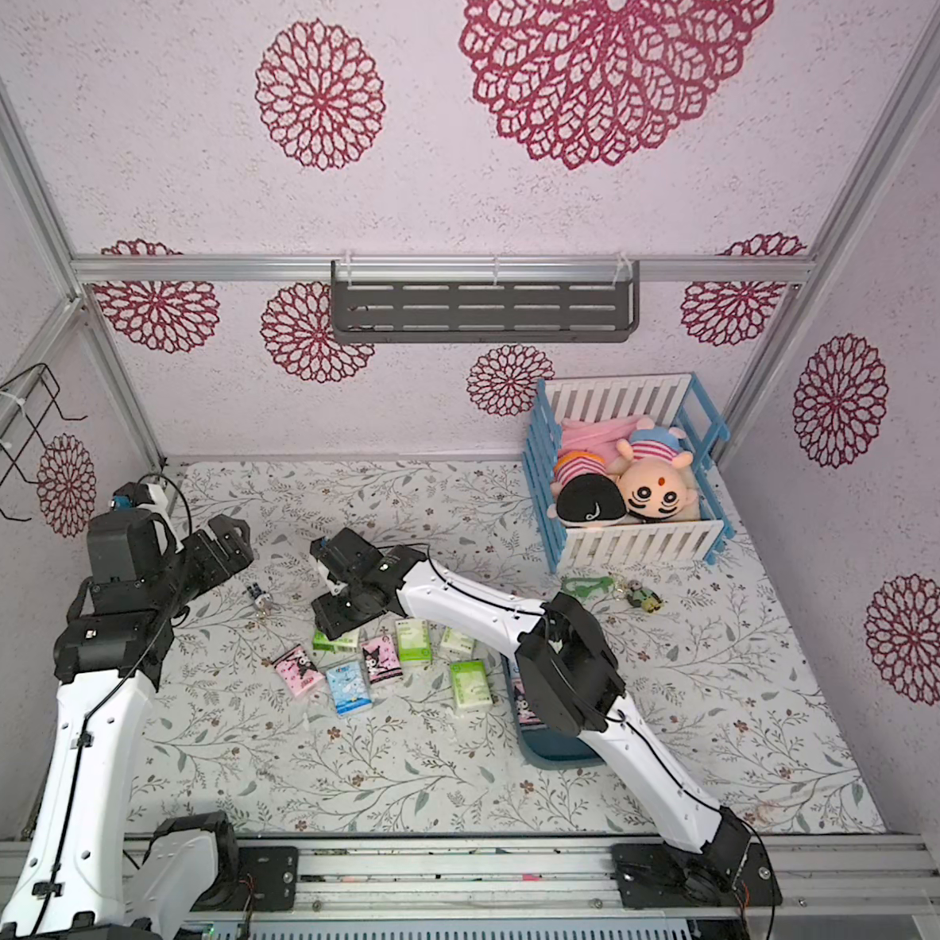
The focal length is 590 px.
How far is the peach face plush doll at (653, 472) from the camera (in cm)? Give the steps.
Edge pixels: (653, 424), (653, 521)
True span ≈ 17.5 cm
Span in pixels = 521 - 424 = 97 px
Depth = focal length * true span / span in pixels = 590 * 17.5 / 97 = 106.4 cm
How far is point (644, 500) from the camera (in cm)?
101.8
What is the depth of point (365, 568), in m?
0.785
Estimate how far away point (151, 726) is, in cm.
88.6
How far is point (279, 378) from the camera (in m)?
1.134
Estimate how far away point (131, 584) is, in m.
0.543
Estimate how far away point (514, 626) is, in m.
0.617
